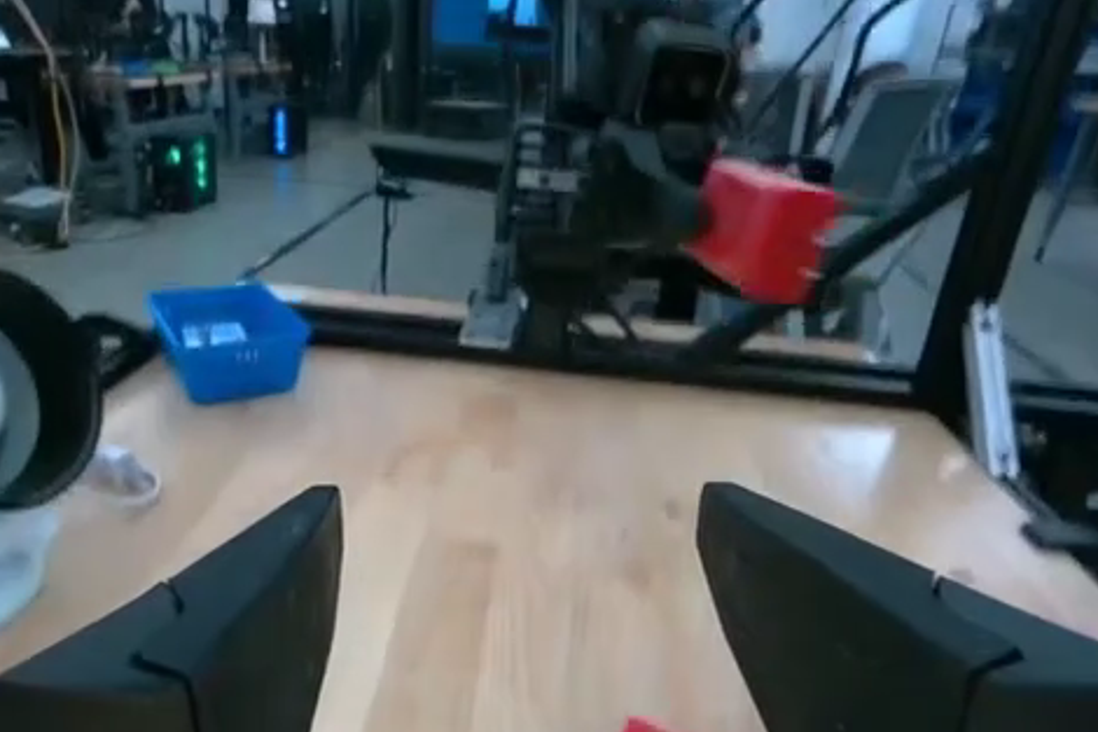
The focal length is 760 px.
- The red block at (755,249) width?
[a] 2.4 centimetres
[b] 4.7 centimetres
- [b]
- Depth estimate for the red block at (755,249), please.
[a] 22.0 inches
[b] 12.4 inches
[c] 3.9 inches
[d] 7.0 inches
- [b]
